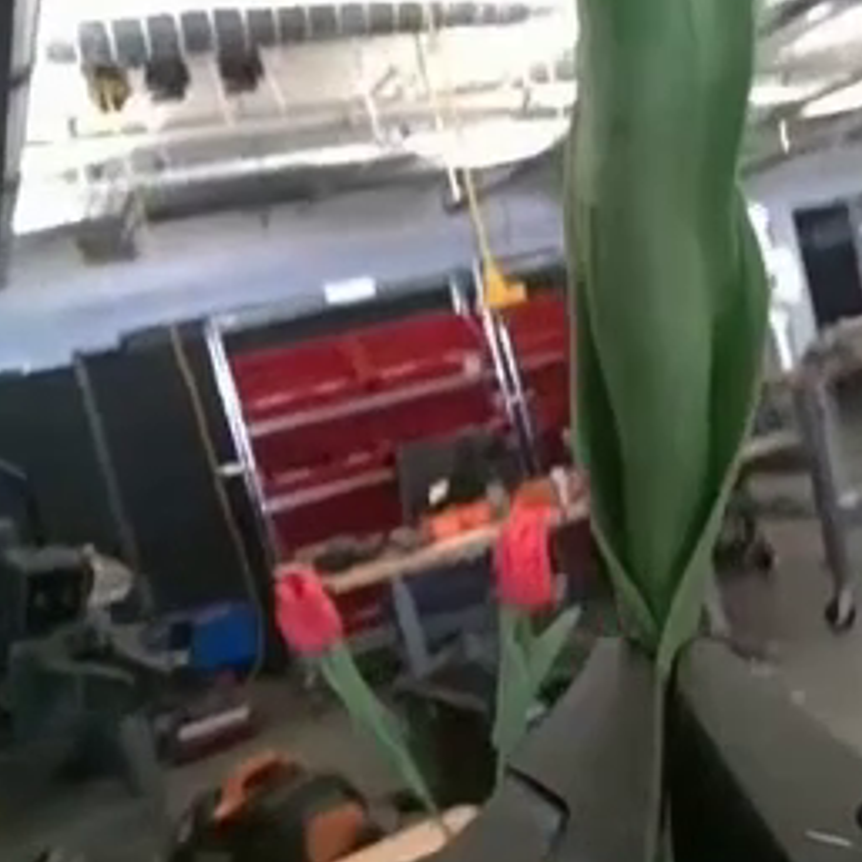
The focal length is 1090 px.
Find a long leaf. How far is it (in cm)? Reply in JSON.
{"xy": [665, 290], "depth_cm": 9.4}
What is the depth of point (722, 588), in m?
4.663
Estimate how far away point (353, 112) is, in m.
4.629
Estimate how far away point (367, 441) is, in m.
4.351
